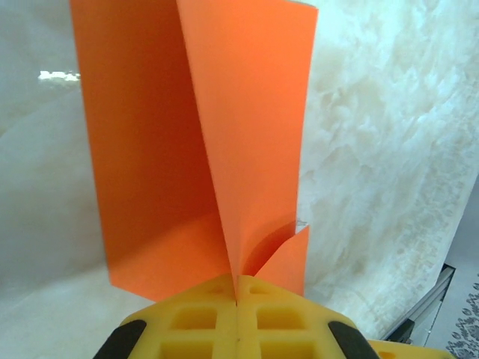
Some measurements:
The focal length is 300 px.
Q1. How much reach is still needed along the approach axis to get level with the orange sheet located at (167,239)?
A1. That'd be 1.8 cm.

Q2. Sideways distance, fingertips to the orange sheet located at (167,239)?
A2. Something like 2.6 cm left.

